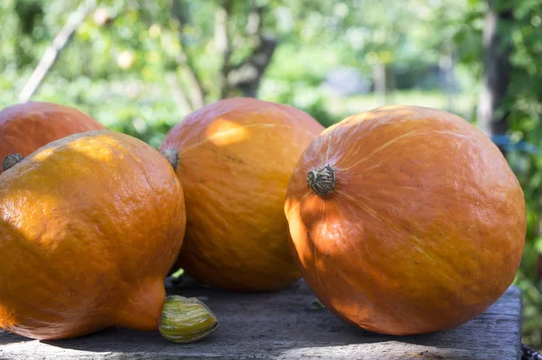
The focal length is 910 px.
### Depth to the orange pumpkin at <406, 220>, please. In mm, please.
About 703mm.

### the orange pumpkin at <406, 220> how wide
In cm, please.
About 19.0cm.

